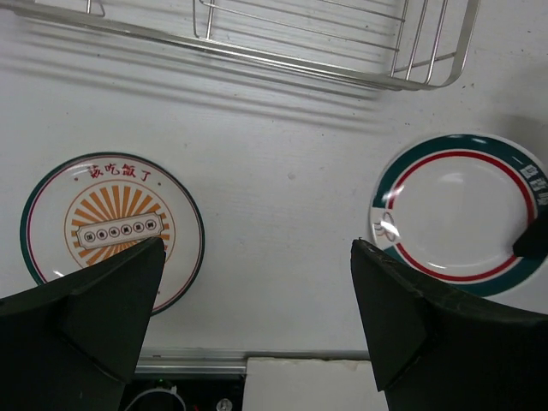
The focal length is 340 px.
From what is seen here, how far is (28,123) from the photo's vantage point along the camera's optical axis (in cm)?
33.4

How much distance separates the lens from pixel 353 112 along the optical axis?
0.38 meters

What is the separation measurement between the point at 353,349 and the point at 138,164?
34.5 centimetres

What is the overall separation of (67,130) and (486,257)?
1.705 feet

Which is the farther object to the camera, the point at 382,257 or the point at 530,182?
the point at 530,182

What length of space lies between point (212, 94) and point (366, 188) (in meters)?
0.20

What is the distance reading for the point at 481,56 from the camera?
388mm

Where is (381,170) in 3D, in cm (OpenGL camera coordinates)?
(13.4, 4.5, -39.4)

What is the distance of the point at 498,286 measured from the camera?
41.7cm

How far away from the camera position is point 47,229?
1.150ft

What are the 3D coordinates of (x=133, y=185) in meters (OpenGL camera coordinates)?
(-0.141, 0.025, -0.352)

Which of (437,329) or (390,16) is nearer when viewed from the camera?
(437,329)

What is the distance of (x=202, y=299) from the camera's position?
0.39 meters

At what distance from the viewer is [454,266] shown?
0.43 meters

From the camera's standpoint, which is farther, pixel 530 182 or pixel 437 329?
pixel 530 182

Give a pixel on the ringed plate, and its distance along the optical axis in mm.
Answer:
[458, 211], 417 mm

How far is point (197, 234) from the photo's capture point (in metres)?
0.36

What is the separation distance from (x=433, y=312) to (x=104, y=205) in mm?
347
